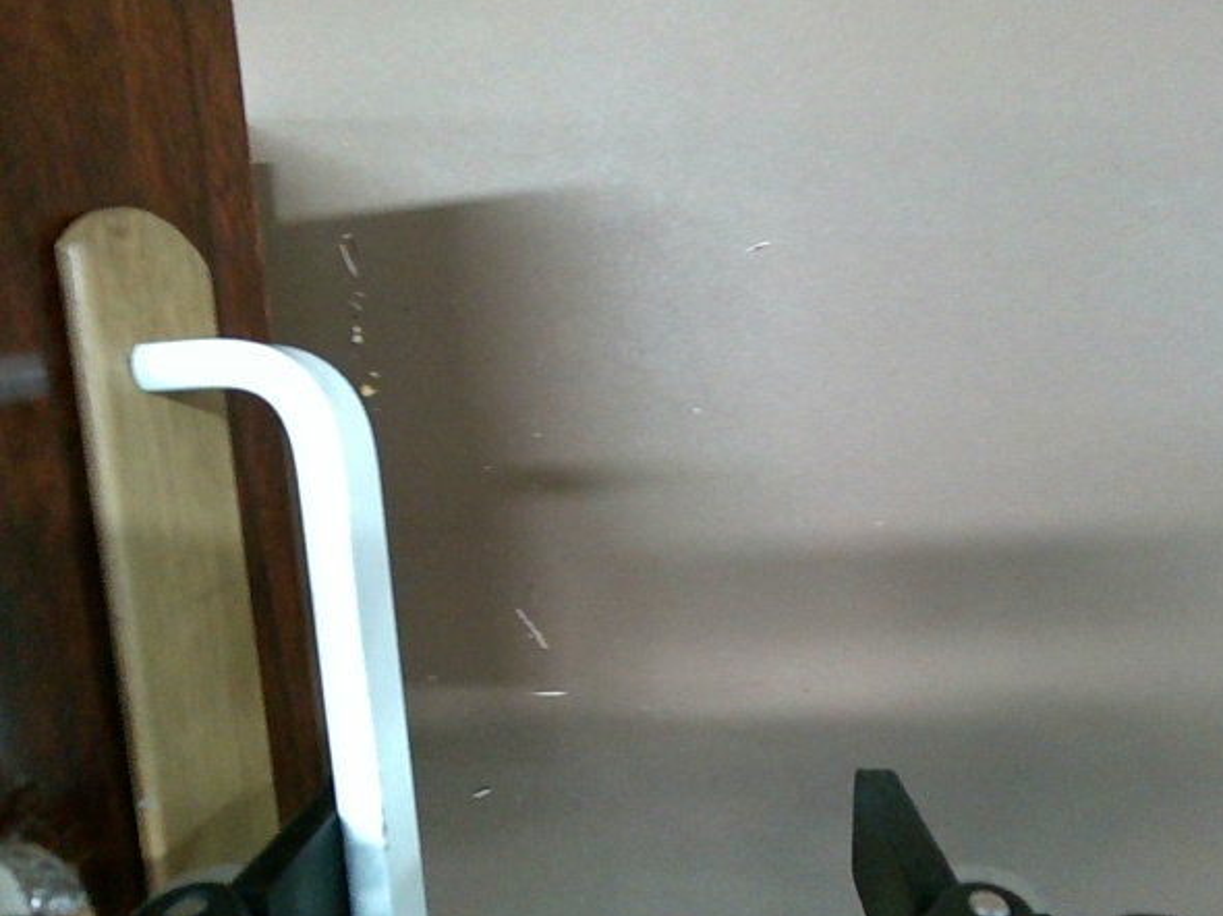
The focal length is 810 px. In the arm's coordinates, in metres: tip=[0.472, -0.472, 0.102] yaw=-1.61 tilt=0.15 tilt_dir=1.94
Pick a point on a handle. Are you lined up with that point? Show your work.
Handle: at (355, 643)
Where the gripper would land: (684, 621)
Offset right in the picture ≈ -0.032 m
Offset up in the picture ≈ 0.045 m (as if seen from straight overhead; perspective puts the point's pixel below the landing spot)
Picture right, in the arm's axes = (cos(yaw), sin(yaw)) = (cos(-1.61), sin(-1.61)) = (-0.039, -0.999)
Picture up, in the arm's axes = (-sin(yaw), cos(yaw)) = (0.999, -0.039)
Move = offset right × picture right + offset up × picture up = -0.032 × (-0.039, -0.999) + 0.045 × (0.999, -0.039) = (0.046, 0.030) m
Goal = tip + move = (0.472, -0.472) + (0.046, 0.030) = (0.518, -0.442) m
Length of the move = √(0.046² + 0.030²) = 0.055 m
Lined up (within 0.02 m)? 0.055 ≥ 0.02, so no
